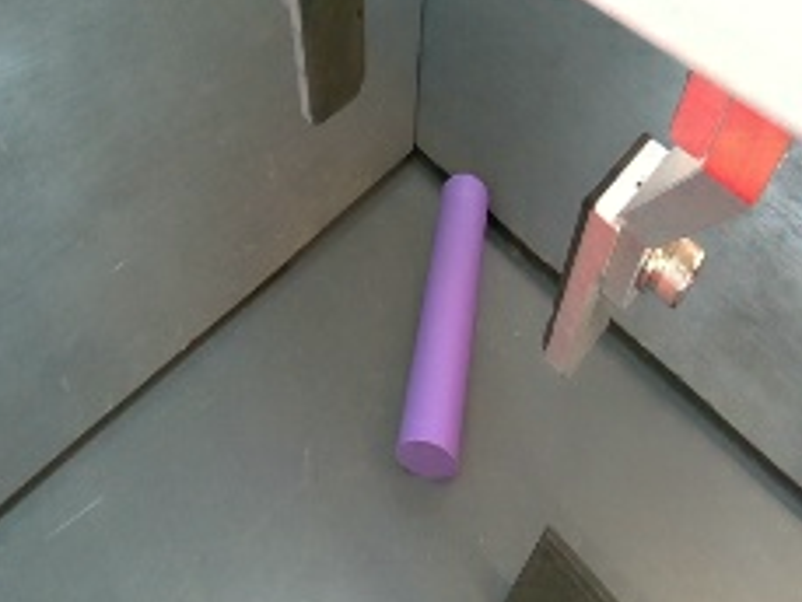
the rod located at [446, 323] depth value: 30.9 cm.
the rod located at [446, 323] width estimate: 3.0 cm.
